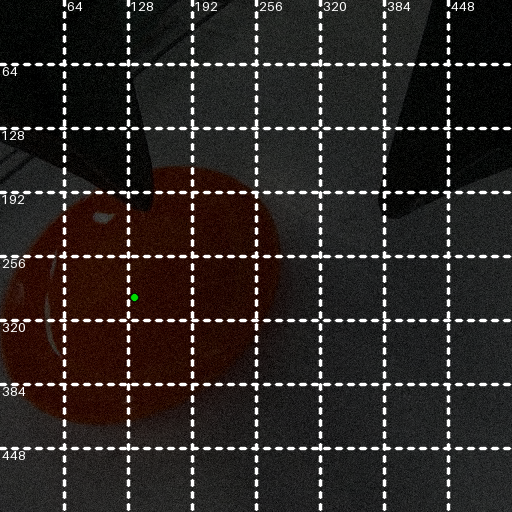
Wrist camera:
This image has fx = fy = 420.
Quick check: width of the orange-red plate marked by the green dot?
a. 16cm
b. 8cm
a
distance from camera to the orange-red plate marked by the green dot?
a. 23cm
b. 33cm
a
